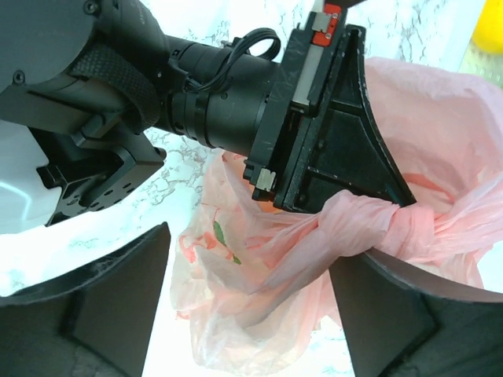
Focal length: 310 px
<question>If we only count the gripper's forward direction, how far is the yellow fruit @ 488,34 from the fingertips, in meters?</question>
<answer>0.254 meters</answer>
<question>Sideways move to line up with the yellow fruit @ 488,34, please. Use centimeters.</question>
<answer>25.8 centimeters to the right</answer>
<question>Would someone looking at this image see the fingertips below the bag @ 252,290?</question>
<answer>no</answer>
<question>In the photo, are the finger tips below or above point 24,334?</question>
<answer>above</answer>
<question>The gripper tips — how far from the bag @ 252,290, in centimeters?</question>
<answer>2.8 centimeters</answer>
